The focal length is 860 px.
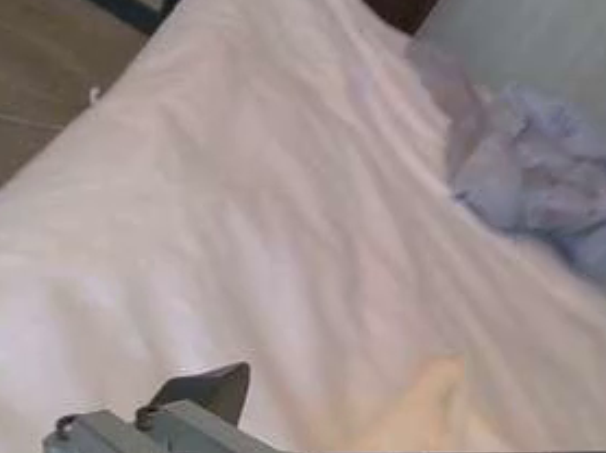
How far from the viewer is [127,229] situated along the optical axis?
47.1 cm

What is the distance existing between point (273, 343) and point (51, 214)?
0.13m

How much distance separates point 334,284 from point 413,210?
0.787 ft

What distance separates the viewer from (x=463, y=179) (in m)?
0.89

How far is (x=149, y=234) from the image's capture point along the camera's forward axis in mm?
480

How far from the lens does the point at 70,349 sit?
1.242 ft

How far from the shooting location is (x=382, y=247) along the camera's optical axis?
0.66 m

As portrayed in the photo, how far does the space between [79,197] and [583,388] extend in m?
0.41

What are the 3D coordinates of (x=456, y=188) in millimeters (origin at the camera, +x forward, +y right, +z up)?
(884, 161, 40)

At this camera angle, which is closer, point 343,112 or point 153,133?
point 153,133

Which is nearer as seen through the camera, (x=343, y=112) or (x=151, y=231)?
(x=151, y=231)

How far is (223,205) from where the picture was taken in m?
0.56

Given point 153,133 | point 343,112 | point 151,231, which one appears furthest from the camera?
point 343,112

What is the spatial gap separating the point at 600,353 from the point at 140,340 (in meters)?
0.49

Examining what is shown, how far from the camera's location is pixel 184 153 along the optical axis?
0.58 metres

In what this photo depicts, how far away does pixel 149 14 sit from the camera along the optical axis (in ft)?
8.69

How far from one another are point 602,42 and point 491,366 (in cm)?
305.2

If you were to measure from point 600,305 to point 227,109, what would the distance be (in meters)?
0.46

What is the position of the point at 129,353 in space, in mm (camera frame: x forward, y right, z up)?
(397, -76, -56)

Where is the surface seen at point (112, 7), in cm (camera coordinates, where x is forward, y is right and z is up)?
(260.9, -56.1, 65.6)

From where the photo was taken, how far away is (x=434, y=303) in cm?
62.5

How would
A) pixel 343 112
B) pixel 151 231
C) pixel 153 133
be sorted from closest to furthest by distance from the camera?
pixel 151 231 < pixel 153 133 < pixel 343 112
